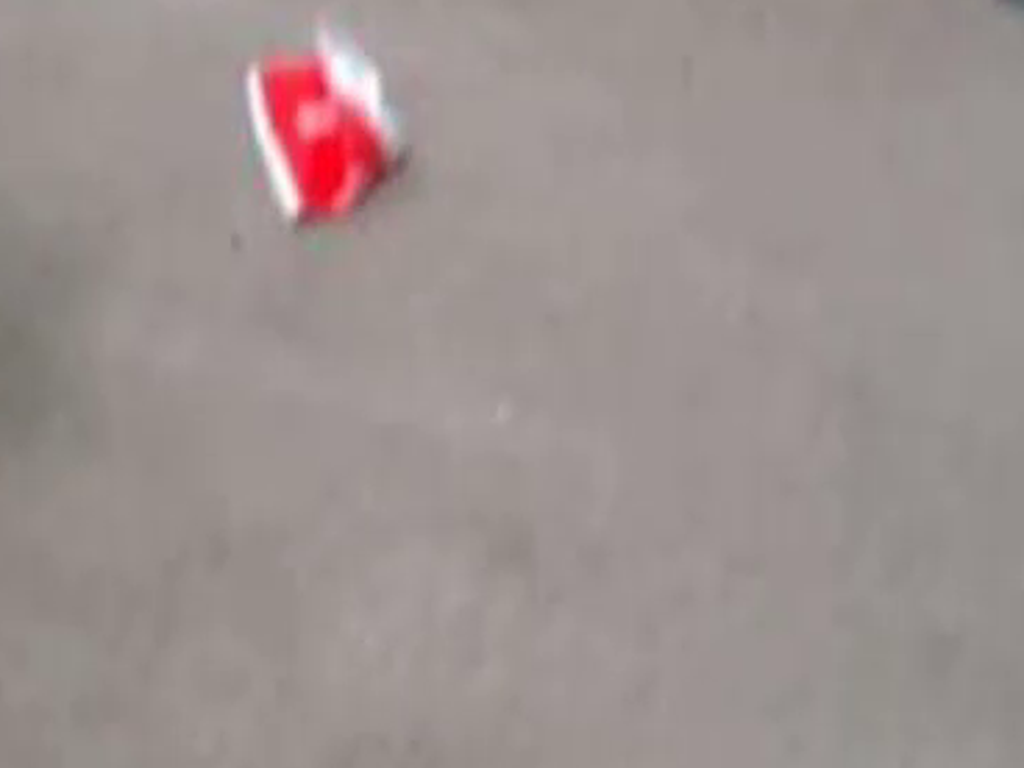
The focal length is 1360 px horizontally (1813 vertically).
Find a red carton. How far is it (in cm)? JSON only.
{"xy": [321, 123], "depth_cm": 97.9}
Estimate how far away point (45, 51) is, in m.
1.092
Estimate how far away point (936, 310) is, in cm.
88.9
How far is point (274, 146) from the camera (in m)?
0.975
